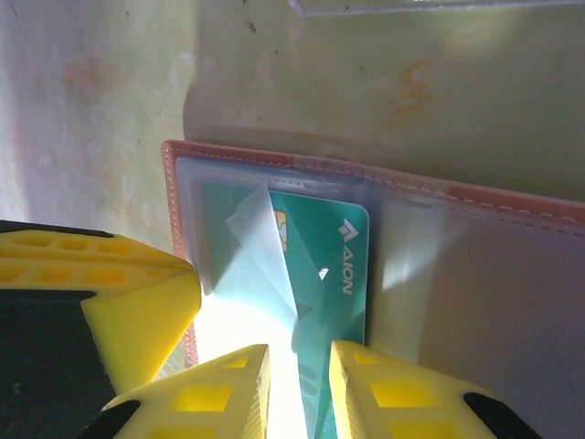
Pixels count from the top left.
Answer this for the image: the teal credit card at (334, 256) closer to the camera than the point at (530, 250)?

No

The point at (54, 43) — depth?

17.9 centimetres

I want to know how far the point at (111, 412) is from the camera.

6.0 centimetres

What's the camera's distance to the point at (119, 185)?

17.4 centimetres

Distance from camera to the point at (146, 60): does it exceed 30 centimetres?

No

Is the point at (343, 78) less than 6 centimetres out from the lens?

No

